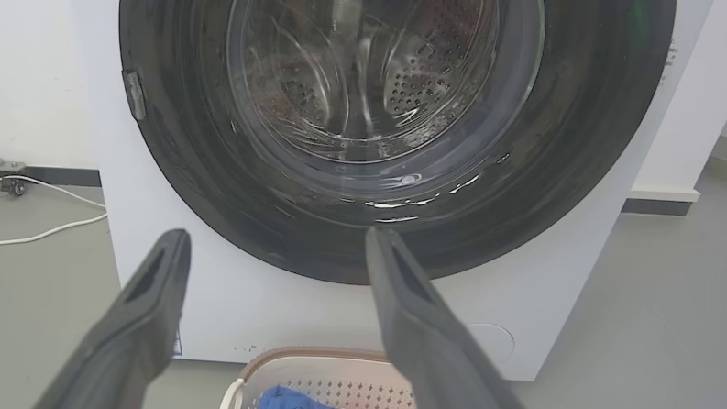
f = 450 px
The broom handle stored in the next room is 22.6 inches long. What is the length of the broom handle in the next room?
22.6 inches
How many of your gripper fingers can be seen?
Two
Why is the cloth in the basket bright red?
It's blue, not red.
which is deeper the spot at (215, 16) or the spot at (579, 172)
The farther one is the spot at (579, 172).
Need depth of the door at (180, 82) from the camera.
16.6in, roughly.
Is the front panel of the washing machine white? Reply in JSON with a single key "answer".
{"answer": "yes"}
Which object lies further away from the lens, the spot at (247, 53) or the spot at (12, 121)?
Probably the spot at (12, 121).
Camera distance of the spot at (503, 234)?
Its depth is about 20.2in.
